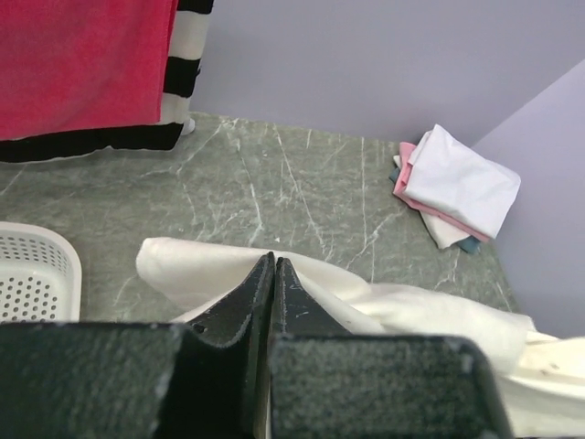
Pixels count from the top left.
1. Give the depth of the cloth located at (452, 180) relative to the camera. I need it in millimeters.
797 millimeters.
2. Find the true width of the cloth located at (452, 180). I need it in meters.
0.24 meters.
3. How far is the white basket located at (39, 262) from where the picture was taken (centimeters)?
50 centimeters.
